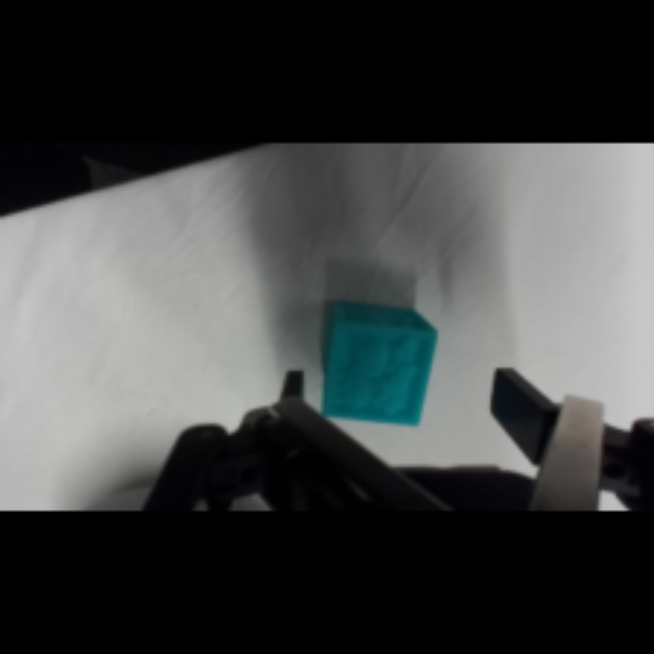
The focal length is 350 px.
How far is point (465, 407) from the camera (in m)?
0.24
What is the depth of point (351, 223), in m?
0.21
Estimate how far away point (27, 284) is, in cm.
22.5
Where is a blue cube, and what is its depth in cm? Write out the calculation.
Pixel: (381, 360)
Endpoints: (327, 358), (431, 370)
Apparent span = √((431 − 327)² + (370 − 358)²) = 105 px
True span ≈ 5.5 cm
Distance = focal length × true span ÷ apparent span = 350 × 5.5 ÷ 105 = 18.3 cm
